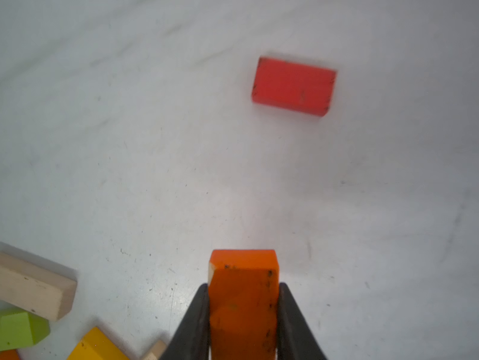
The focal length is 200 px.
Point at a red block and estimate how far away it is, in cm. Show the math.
Pixel: (294, 86)
Edge pixels: (254, 78), (332, 94)
Size in the image = √((332 − 254)² + (94 − 78)²) = 80 px
Actual size ≈ 5.9 cm
Depth = focal length × actual size ÷ size in the image = 200 × 5.9 ÷ 80 = 14.8 cm
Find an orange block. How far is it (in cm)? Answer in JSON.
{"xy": [243, 265], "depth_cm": 7.9}
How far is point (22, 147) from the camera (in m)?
0.187
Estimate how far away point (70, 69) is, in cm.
18.3
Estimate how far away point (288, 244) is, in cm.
16.5
